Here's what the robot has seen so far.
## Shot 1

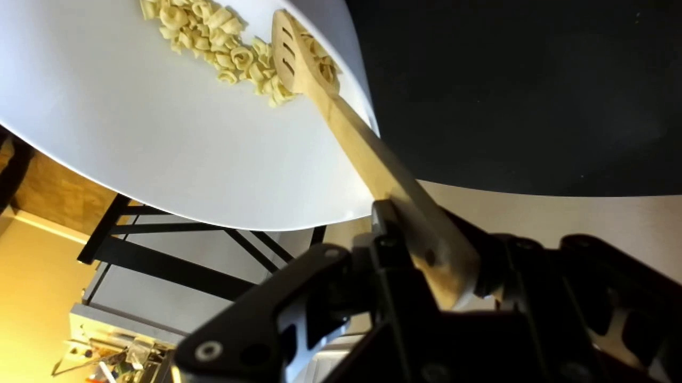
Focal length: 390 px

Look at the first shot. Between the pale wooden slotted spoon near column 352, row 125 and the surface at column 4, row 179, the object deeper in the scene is the surface at column 4, row 179.
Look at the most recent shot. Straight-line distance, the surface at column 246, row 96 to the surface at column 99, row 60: 12.9 cm.
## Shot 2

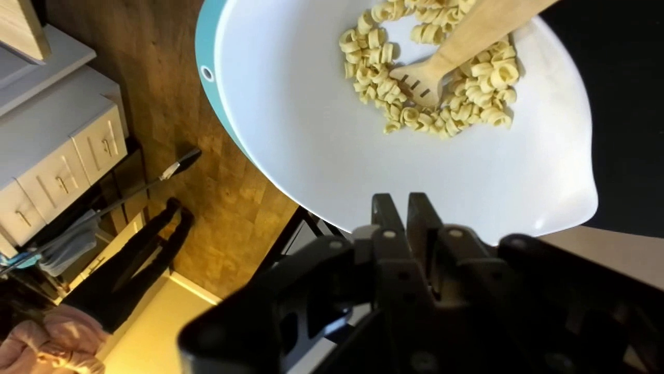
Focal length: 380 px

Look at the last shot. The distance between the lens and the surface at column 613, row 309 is 9.7 cm.
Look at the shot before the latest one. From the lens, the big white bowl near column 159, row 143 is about 37.8 cm away.
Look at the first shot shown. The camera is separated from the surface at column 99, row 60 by 34.4 cm.
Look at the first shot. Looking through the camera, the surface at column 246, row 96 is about 39.9 cm away.
